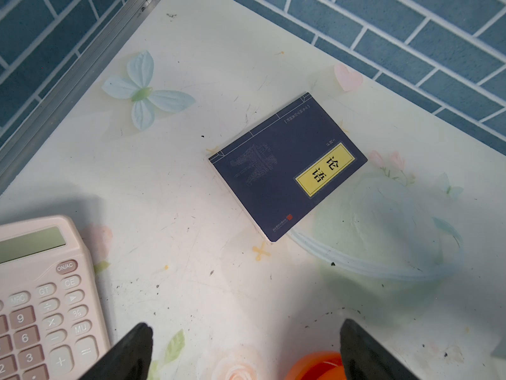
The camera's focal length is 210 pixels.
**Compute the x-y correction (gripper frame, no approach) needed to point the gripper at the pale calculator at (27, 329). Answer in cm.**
The gripper should go 19.6 cm left and 9.3 cm down.

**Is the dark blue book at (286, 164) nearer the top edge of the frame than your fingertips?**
Yes.

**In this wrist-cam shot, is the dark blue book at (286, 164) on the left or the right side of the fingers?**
The answer is right.

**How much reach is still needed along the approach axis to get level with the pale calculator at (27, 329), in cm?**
Estimated 5.9 cm.

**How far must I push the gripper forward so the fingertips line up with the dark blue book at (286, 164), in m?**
Roughly 0.212 m.

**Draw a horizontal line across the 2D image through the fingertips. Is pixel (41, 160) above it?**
Yes.

